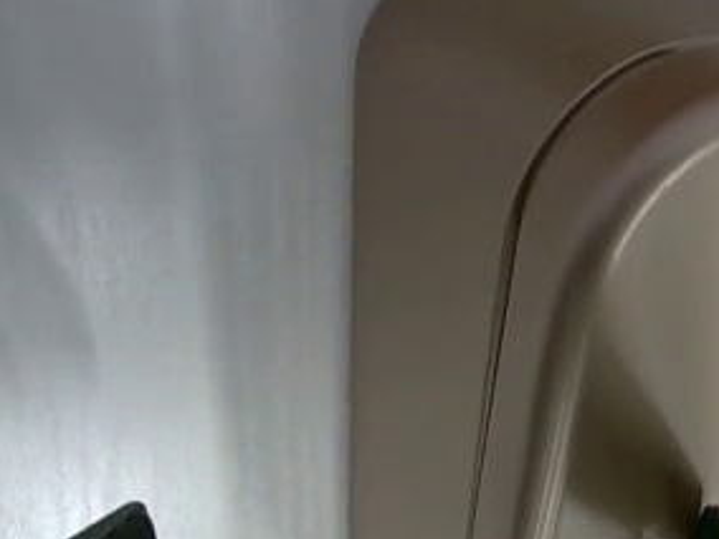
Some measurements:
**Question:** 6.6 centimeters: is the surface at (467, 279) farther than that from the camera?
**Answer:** yes

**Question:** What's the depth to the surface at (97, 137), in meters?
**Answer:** I'd say 0.150 meters.

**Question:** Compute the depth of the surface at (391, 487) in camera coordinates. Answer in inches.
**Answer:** I'd estimate 7.0 inches.

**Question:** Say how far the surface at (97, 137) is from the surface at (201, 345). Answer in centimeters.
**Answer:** Roughly 4.1 centimeters in a straight line.

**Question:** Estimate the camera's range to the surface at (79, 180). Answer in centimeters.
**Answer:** It's roughly 15.3 centimeters from the lens.

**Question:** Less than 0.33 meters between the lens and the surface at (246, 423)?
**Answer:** yes

